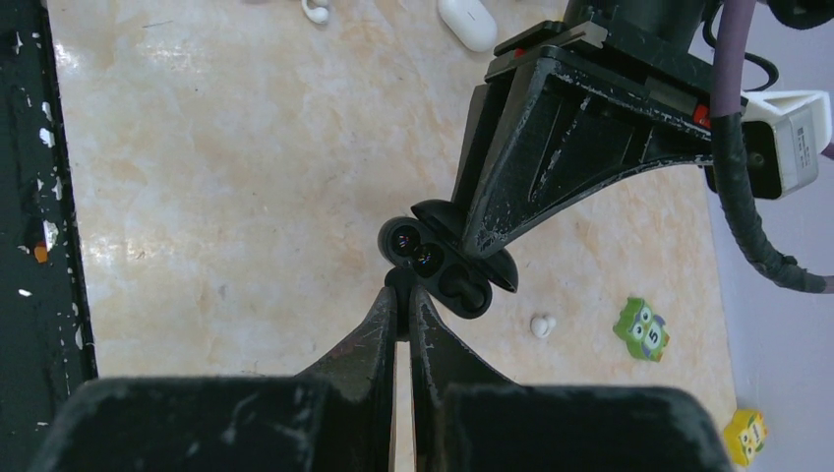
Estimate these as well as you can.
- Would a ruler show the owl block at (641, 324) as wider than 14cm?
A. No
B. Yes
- A. No
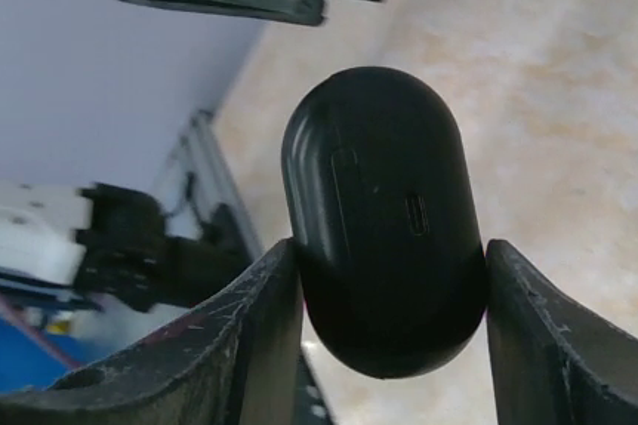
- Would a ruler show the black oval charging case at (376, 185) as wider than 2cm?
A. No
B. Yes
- B. Yes
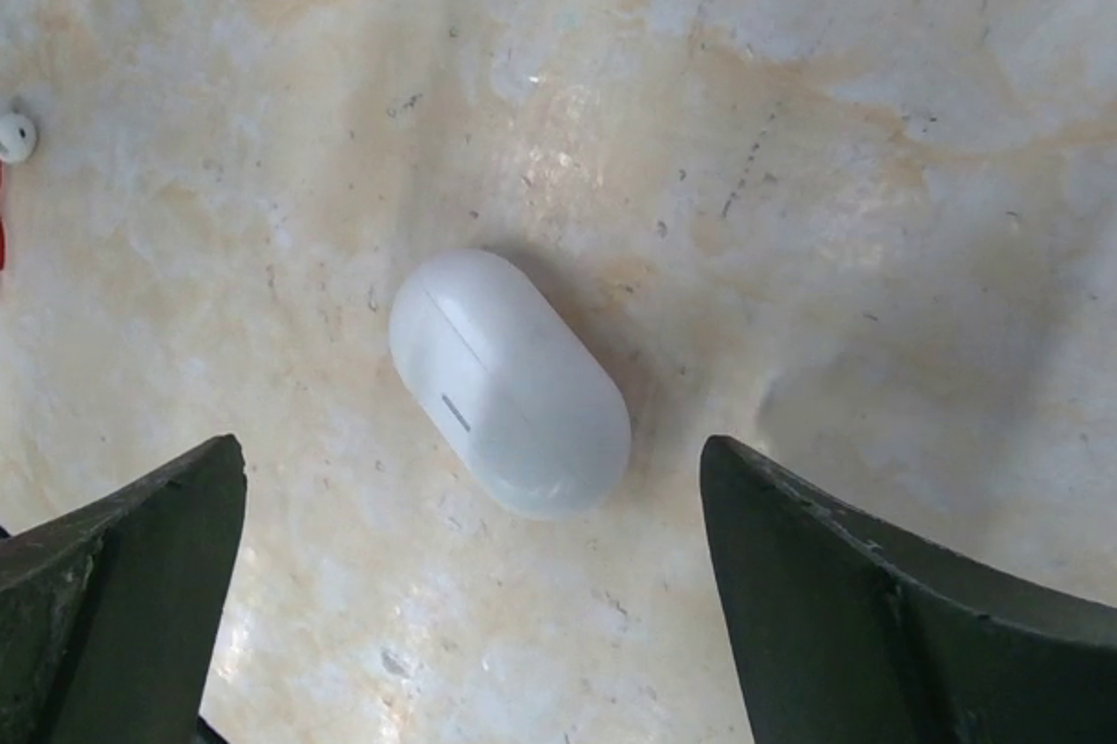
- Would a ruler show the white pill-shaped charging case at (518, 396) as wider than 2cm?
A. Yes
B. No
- A. Yes
